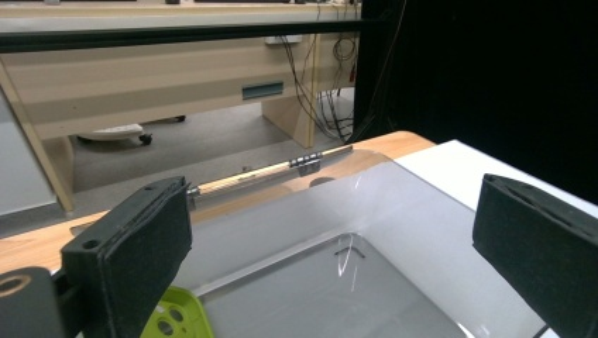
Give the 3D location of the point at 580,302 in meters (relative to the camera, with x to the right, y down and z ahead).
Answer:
(0.060, 0.028, 0.064)

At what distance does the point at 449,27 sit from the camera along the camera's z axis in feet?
4.144

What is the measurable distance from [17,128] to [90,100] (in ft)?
0.780

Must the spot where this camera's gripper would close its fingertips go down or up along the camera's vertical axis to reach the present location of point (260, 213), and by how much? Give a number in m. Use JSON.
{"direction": "down", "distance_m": 0.030}

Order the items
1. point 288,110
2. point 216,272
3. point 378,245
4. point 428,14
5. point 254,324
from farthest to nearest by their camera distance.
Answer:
1. point 288,110
2. point 428,14
3. point 378,245
4. point 216,272
5. point 254,324

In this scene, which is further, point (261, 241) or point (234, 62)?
point (234, 62)

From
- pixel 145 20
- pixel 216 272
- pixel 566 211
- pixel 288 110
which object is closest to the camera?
pixel 566 211

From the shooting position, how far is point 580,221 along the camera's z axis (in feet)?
0.221

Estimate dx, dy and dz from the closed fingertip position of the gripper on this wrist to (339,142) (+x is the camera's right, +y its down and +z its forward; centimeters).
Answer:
(23.4, -16.0, 174.5)

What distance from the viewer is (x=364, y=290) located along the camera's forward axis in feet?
0.850

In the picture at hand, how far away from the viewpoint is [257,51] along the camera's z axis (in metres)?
1.344

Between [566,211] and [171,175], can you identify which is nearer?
[566,211]

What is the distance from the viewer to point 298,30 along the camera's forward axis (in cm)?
105.1

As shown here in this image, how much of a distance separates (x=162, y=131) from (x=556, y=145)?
1962 millimetres

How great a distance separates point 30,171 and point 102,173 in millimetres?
396

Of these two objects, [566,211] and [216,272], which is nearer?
[566,211]

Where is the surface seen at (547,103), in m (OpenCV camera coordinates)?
(0.839, -0.219, 1.020)

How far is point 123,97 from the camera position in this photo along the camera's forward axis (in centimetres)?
117.9

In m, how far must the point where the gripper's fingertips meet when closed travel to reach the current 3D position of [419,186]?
0.145

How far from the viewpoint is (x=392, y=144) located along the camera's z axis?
53.3 cm

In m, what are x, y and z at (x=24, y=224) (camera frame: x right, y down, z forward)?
(-1.058, 0.218, 1.168)

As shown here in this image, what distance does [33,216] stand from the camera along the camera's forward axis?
119.7 cm

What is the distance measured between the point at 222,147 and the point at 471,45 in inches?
52.08

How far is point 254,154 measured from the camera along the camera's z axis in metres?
1.719

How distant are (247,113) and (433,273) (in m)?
2.085

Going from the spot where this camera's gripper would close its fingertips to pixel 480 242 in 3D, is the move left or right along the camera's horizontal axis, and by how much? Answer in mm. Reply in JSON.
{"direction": "right", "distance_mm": 45}

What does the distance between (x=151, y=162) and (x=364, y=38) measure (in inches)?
48.22
